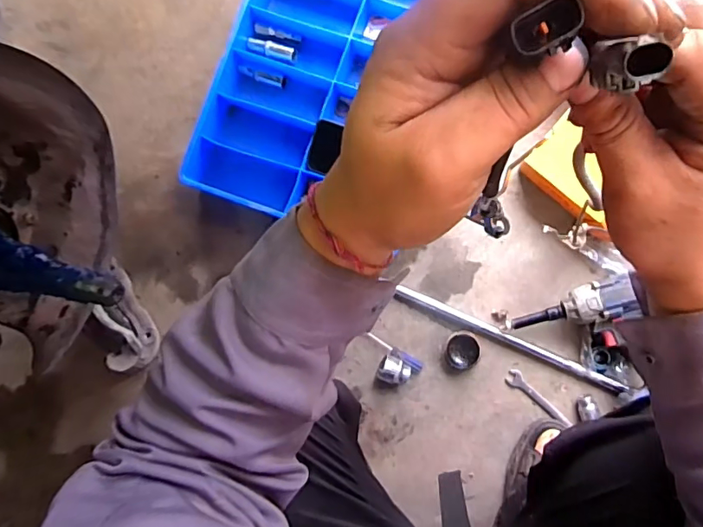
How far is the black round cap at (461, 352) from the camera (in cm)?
77.4
